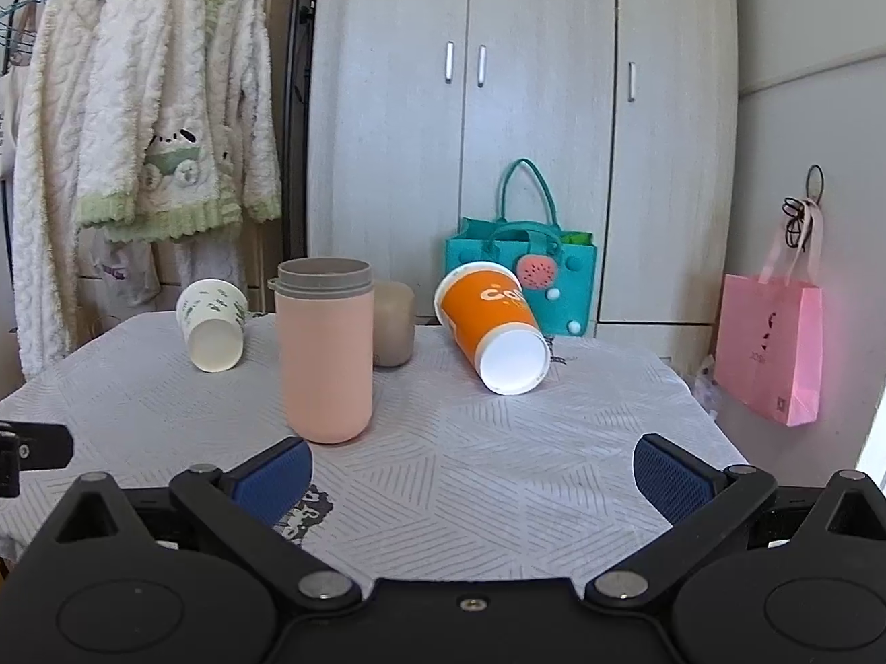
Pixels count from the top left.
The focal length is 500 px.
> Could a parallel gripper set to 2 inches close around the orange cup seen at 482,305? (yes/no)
No
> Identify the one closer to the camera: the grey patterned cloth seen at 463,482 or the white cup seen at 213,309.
The grey patterned cloth
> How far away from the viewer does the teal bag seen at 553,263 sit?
37.2 inches
